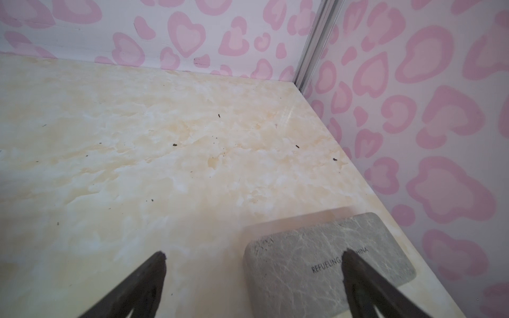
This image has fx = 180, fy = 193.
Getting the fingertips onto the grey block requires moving 1.4 in right, 2.2 in down and 1.5 in forward.
